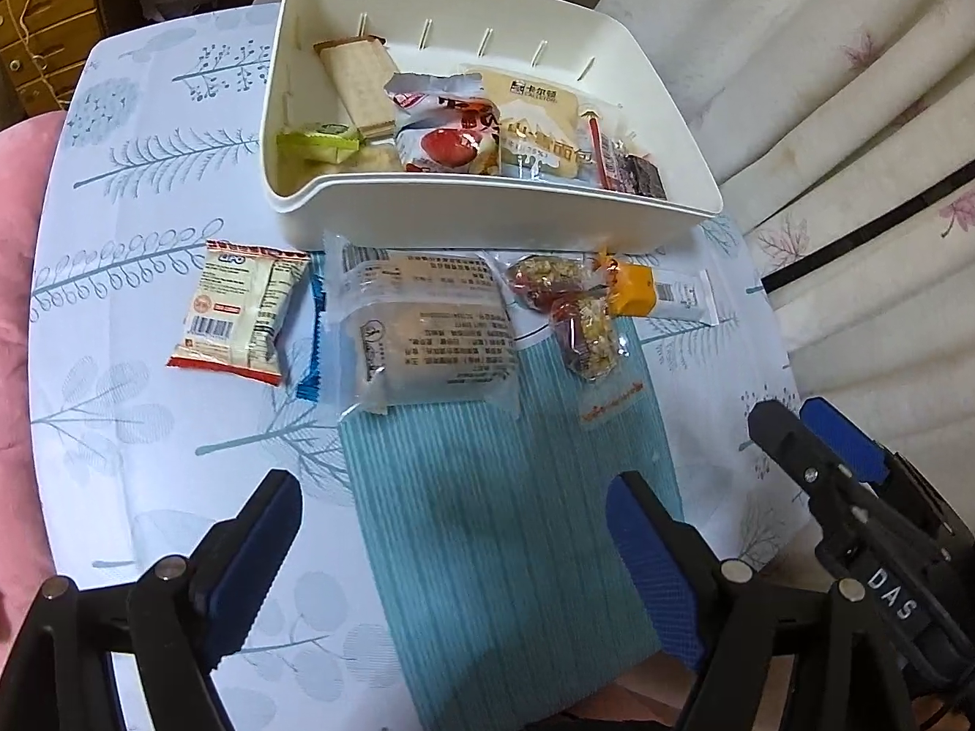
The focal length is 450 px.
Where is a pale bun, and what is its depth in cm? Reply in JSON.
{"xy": [425, 331], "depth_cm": 22.0}
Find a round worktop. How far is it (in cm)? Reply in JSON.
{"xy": [108, 271], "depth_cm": 22.5}
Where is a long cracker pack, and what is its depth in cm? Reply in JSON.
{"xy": [360, 81], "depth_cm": 30.3}
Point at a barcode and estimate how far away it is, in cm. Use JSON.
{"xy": [211, 326], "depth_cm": 22.9}
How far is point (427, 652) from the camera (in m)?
0.221
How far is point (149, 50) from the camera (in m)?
0.274
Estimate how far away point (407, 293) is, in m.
0.224
